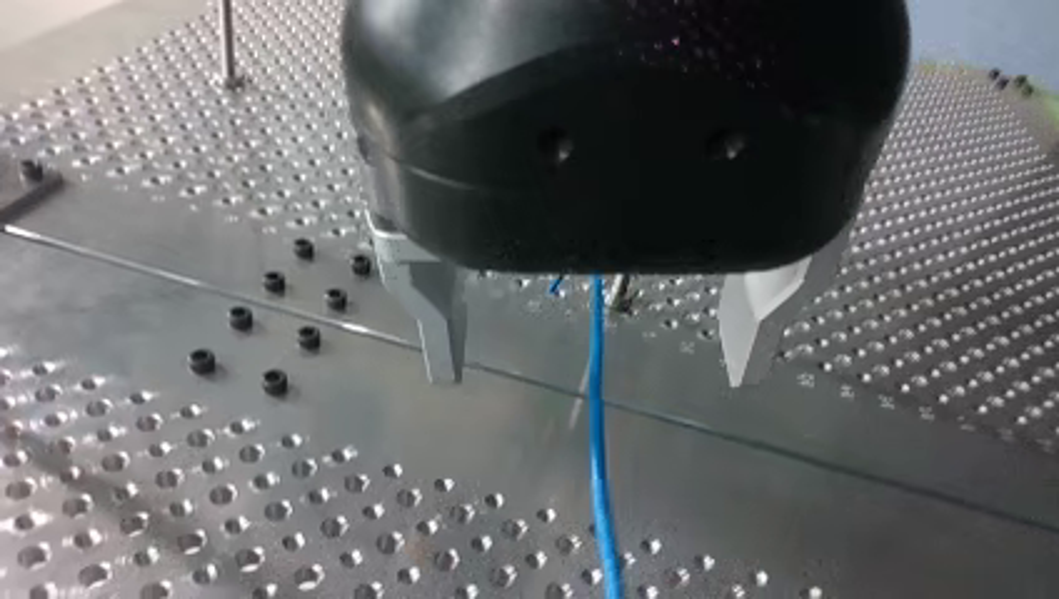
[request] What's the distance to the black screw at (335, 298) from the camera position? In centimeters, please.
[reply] 35.0 centimetres
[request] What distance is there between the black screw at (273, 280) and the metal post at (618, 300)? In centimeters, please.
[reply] 16.9 centimetres
